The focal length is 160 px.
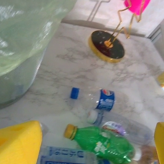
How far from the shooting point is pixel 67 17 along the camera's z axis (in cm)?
61.1

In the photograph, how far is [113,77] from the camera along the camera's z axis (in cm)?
53.9

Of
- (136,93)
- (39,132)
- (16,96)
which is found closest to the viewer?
(39,132)

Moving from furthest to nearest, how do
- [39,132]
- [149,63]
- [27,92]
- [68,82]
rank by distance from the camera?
[149,63] → [68,82] → [27,92] → [39,132]

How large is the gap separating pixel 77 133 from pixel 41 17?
10.12 inches

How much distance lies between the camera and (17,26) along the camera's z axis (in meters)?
0.141

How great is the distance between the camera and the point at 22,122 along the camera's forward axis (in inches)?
13.77

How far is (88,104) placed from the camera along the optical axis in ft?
1.375

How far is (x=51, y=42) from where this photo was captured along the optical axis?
51.7cm

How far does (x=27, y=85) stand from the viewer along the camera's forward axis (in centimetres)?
34.7

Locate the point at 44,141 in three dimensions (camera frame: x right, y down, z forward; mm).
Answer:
(-81, 129, 344)

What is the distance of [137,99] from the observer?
1.729 ft

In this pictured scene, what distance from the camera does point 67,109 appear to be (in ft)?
1.335

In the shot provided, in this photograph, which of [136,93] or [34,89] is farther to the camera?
[136,93]

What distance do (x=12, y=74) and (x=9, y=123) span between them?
13.8 centimetres

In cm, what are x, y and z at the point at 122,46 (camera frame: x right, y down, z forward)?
(16.9, -14.6, 63.0)

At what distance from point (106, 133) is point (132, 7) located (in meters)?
0.456

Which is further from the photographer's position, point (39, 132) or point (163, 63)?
point (163, 63)

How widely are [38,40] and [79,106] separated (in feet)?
0.870

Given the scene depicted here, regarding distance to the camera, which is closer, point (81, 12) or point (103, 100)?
point (103, 100)

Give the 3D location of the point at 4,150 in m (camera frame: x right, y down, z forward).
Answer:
(-0.031, 0.027, 0.065)

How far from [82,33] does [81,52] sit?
0.350ft

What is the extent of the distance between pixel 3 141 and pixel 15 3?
0.102 meters
